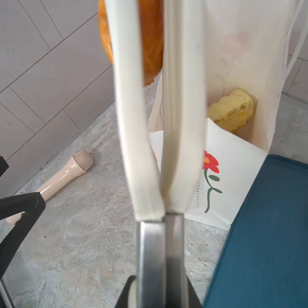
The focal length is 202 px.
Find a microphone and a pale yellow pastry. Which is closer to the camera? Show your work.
Microphone: pixel (65, 175), depth ~ 48.8 cm
Pale yellow pastry: pixel (233, 110), depth ~ 33.6 cm
Depths: 33.6 < 48.8
Answer: pale yellow pastry
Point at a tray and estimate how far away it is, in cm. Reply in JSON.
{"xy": [281, 259], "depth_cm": 33.7}
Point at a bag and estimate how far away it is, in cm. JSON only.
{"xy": [234, 164], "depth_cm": 19.9}
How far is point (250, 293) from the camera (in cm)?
32.8
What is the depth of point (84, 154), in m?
0.491
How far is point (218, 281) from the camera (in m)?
0.346
